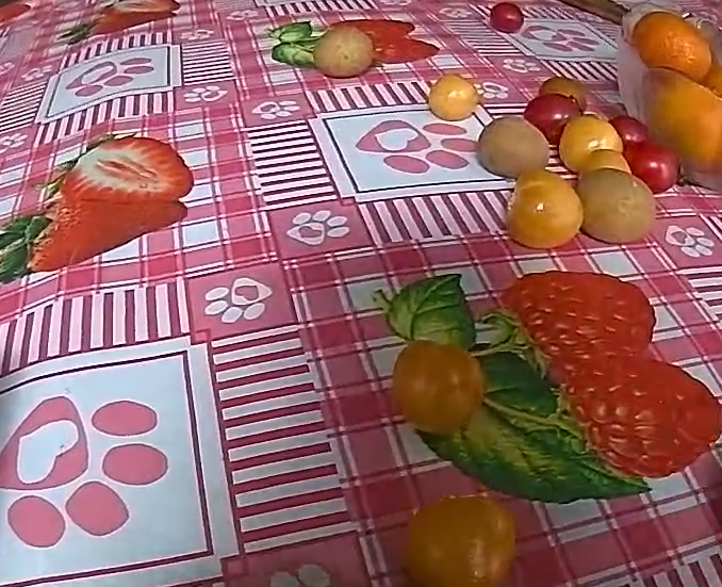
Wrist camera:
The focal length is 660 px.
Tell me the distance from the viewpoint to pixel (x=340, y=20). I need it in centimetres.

37.1 centimetres.

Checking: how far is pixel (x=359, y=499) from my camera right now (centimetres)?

14.1 centimetres.

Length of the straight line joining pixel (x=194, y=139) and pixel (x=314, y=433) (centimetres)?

15.8 centimetres.

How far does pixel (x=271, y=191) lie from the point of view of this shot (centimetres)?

23.2 centimetres.

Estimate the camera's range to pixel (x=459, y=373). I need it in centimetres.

14.7 centimetres.

